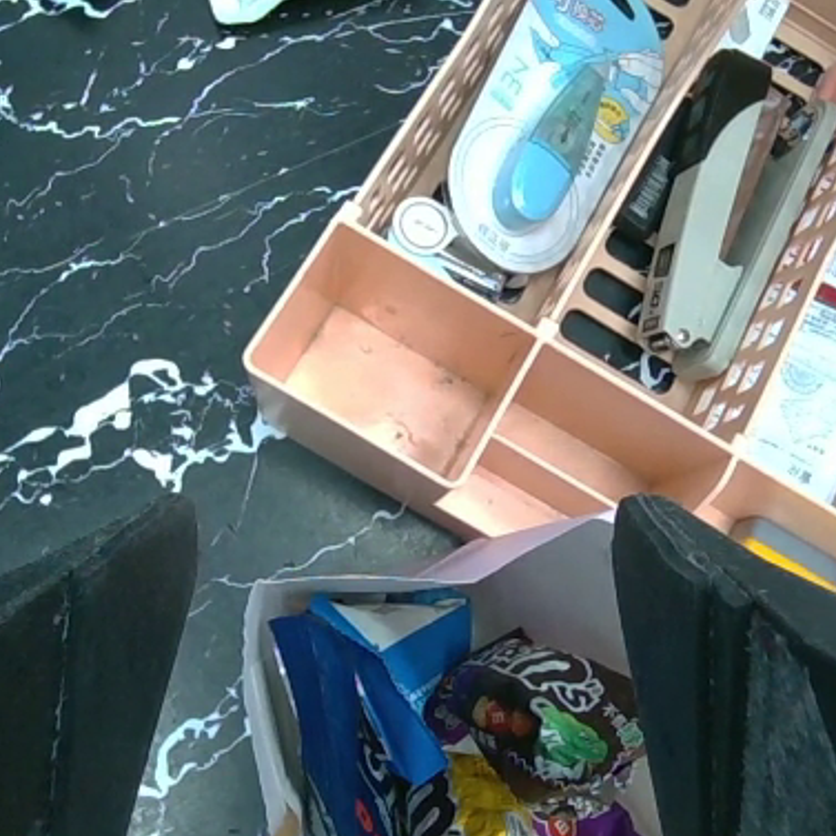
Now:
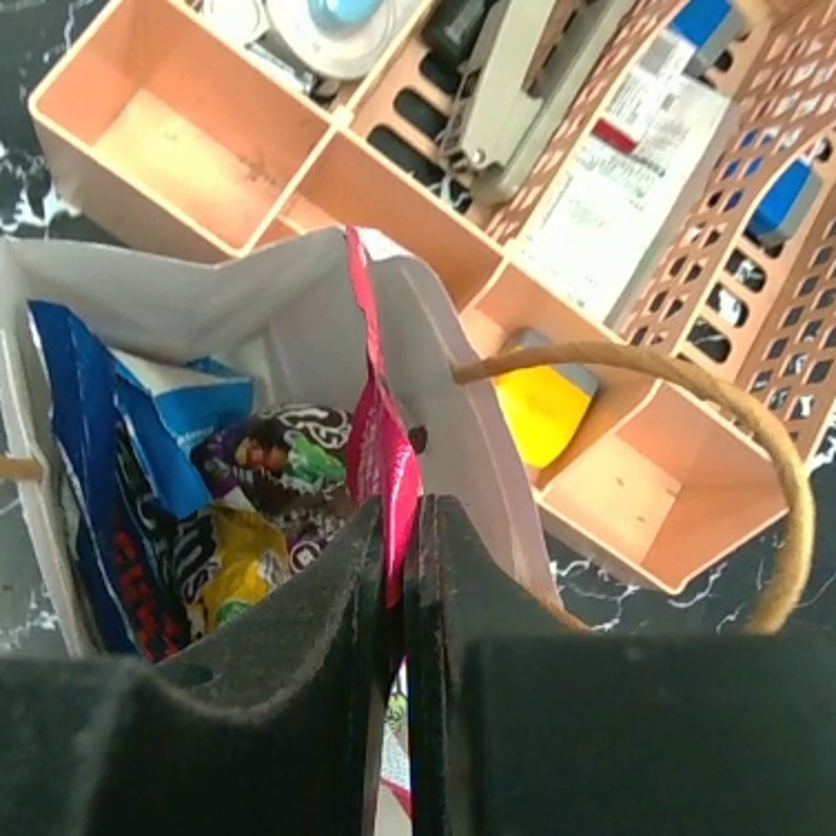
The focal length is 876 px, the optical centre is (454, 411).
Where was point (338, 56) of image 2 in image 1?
[526, 251]
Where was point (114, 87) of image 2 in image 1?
[314, 316]
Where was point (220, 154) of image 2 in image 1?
[416, 362]
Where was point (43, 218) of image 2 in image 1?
[251, 445]
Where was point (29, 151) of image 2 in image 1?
[237, 382]
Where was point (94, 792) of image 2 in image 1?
on the gripper
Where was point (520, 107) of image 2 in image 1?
[719, 277]
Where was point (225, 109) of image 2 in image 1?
[421, 324]
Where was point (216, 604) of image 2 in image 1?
out of view
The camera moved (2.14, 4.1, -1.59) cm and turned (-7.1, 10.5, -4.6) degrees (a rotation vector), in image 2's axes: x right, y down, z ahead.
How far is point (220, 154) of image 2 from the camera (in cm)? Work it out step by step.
Same point in image 1: (416, 362)
Lens distortion: small
Without the rotation = (416, 362) rotated by (7.1, -10.5, 4.6) degrees = (259, 239)
Disparity in y = 239 - 154 = 85 px
Pixels from centre = 239 - 411 = -172 px
Depth = (focal length * move down - pixels from centre * move ahead) / disparity = (876 * 4.1 - (-172) * (-1.59)) / 85 = (3591.6 - 273.48) / 85 = 3318.12 / 85 = 39.0 cm
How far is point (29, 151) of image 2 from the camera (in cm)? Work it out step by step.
Same point in image 1: (237, 382)
Lens distortion: small
Without the rotation = (237, 382) rotated by (7.1, -10.5, 4.6) degrees = (60, 241)
Disparity in y = 241 - 151 = 90 px
Pixels from centre = 241 - 411 = -170 px
Depth = (focal length * move down - pixels from centre * move ahead) / disparity = (876 * 4.1 - (-170) * (-1.59)) / 90 = (3591.6 - 270.3) / 90 = 3321.3 / 90 = 36.9 cm
